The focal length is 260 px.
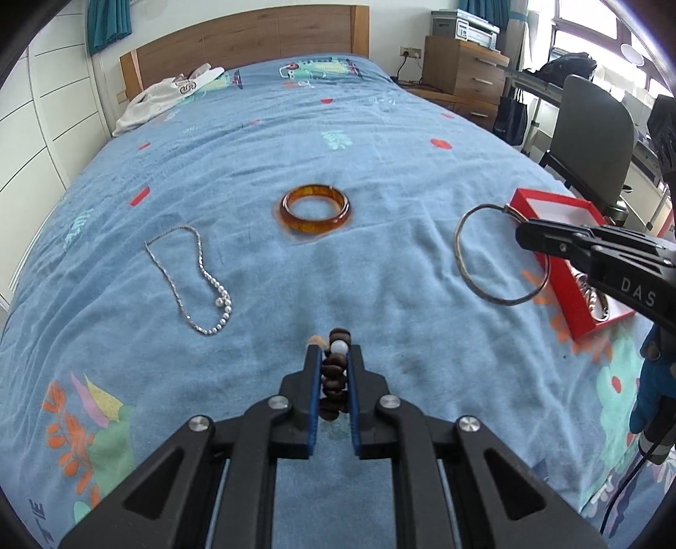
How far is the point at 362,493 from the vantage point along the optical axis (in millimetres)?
126

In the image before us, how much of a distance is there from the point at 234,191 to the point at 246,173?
4.6 centimetres

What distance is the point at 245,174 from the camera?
1.059 feet

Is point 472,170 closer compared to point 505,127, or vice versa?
point 472,170

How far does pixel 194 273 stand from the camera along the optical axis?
22.2 cm

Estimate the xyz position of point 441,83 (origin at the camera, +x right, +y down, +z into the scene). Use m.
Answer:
(0.718, -1.355, 1.247)

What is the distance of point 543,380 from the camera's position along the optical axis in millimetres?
154

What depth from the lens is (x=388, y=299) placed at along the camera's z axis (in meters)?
0.207

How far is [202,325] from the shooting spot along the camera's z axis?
0.194 m

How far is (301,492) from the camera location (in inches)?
5.01

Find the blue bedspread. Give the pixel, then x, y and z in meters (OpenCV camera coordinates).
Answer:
(380, 127), at (0.095, -0.324, 0.459)

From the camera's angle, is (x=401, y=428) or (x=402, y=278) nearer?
(x=401, y=428)

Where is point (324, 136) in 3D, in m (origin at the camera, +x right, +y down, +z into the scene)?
(-0.019, -0.269, 0.416)

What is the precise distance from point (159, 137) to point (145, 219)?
19.38 inches

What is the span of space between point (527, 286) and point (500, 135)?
1.652 metres

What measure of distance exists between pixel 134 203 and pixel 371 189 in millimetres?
361

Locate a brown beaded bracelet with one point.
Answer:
(336, 376)

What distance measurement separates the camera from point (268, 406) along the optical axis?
0.072 meters

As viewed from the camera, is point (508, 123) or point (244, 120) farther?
point (508, 123)
